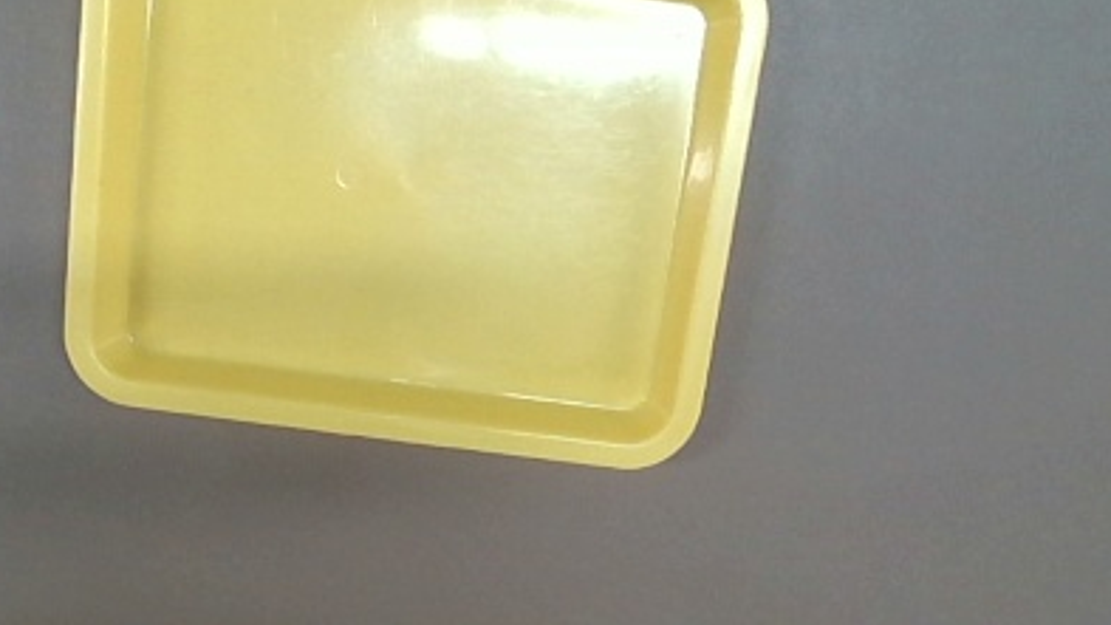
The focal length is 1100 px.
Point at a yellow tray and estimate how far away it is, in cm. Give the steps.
Location: (411, 156)
Opposite edges: (78, 131), (734, 213)
Size in pixels = √((734 - 78)² + (213 - 131)²) = 661 px
Actual size ≈ 32.9 cm
Distance = focal length × actual size / size in pixels = 1100 × 32.9 / 661 = 54.8 cm
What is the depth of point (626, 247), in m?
0.576
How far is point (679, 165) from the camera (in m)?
0.567
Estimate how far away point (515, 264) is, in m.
0.579
